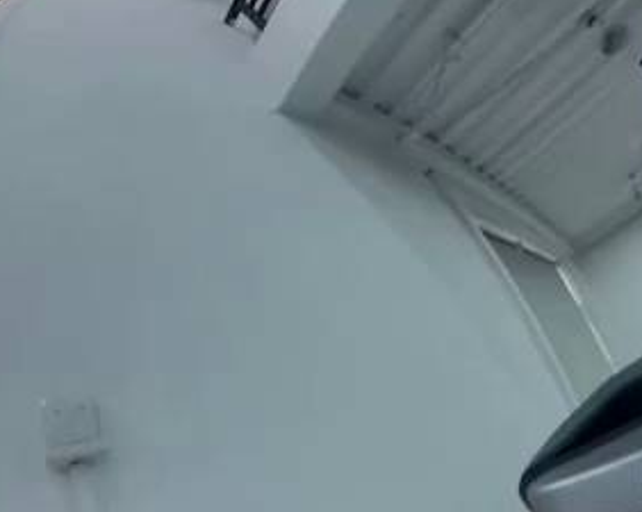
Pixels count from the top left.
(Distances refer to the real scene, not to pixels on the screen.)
The spot at 408,301 lies at a distance from the spot at 155,265 of about 0.737 metres.
Seen from the camera, the spot at 408,301 lies further off than the spot at 153,474 by about 0.682 metres.
The spot at 99,401 sits 0.406 metres from the camera.
Seen from the camera, the spot at 269,469 lies at a depth of 0.468 metres.
The camera sees the spot at 155,265 at a depth of 0.633 metres.
